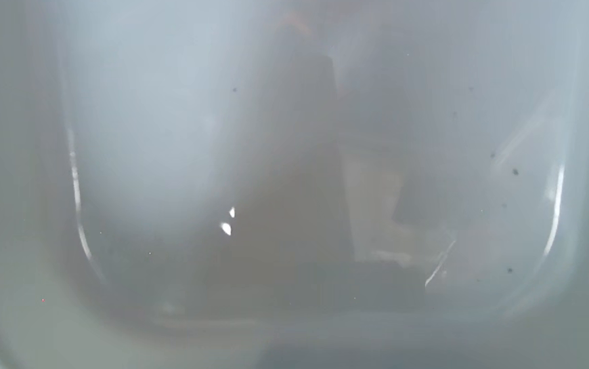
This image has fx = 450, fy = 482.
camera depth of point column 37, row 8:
0.09 m
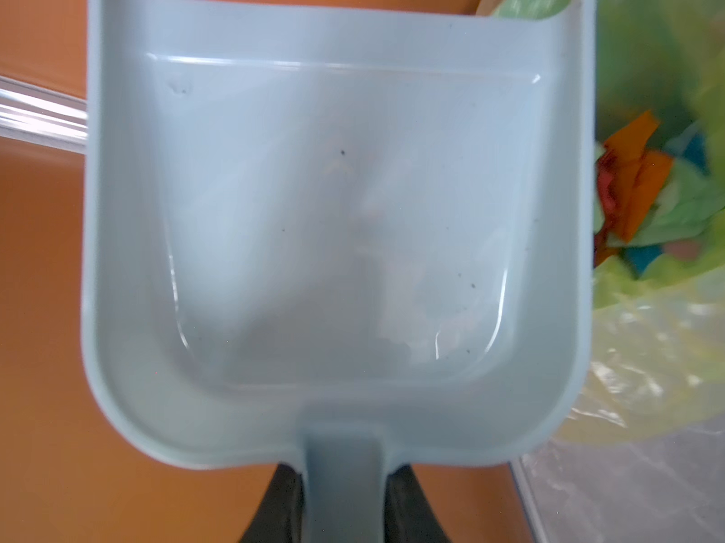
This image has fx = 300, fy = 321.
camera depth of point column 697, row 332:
0.14 m
